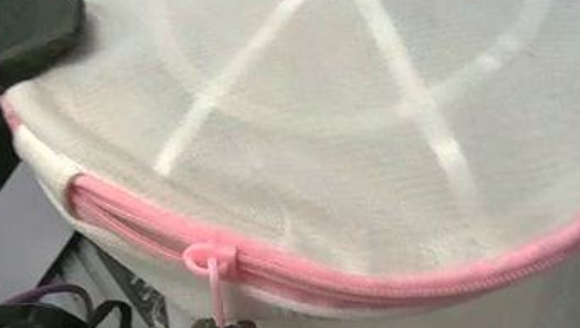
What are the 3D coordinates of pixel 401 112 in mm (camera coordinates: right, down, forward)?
(22, -10, 147)

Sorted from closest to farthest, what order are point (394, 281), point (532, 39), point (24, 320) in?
1. point (394, 281)
2. point (532, 39)
3. point (24, 320)

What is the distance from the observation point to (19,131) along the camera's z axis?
0.166 meters

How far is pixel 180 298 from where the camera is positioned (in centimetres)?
15.0

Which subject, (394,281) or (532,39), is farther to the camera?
(532,39)

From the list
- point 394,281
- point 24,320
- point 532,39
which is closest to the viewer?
point 394,281

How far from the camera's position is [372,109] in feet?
0.485

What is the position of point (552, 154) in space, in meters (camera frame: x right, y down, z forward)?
(0.049, -0.001, 0.141)

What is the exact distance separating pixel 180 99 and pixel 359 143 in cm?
4.0

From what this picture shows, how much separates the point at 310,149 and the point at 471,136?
31 mm

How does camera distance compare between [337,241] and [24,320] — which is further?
[24,320]

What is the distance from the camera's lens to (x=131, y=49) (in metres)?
0.171

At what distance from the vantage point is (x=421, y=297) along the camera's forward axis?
127mm

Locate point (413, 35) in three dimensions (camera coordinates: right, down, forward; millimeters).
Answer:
(25, -26, 157)

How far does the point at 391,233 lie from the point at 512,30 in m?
0.053

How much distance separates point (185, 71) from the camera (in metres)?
0.161

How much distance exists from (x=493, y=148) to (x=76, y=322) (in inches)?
13.89

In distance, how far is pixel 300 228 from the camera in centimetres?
13.6

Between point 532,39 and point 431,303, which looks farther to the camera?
point 532,39

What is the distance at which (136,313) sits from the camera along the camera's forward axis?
59.4cm

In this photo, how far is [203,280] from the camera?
0.138 metres

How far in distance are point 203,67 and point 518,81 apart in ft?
0.214

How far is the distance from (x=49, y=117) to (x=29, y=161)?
0.011 metres
